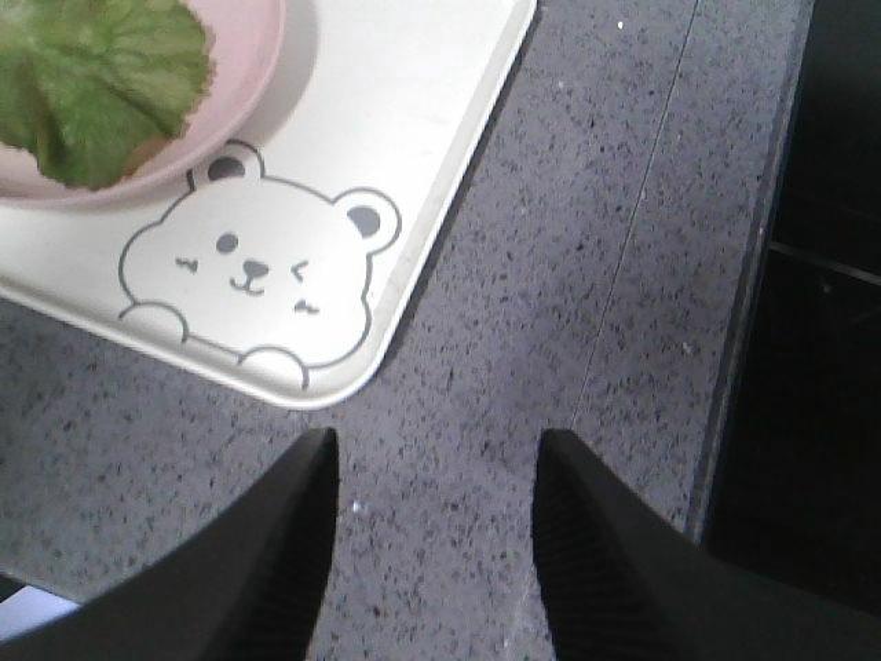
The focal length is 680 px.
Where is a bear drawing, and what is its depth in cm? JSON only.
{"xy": [258, 262], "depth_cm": 29.9}
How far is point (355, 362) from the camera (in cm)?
28.3
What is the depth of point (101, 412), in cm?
27.5
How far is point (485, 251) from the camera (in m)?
0.31
